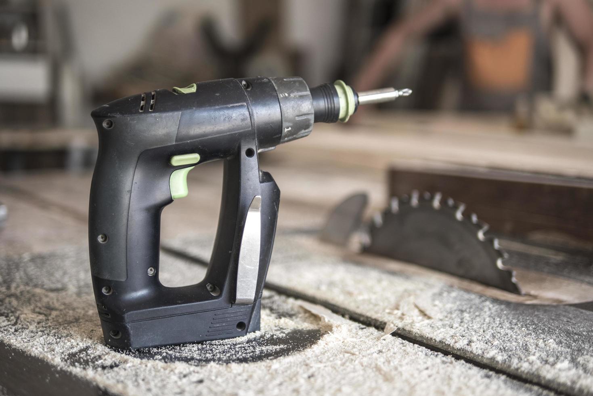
Measured across, the silver metal clip near x=249, y=255 comes to 1.5 cm.
Measured across, the black power drill near x=159, y=179 comes to 16.3 cm.
The distance between the lens and the metal drill bit near x=381, y=95 is 69.0 cm.
A ruler laid along the silver metal clip near x=249, y=255 would read about 8.2 cm.
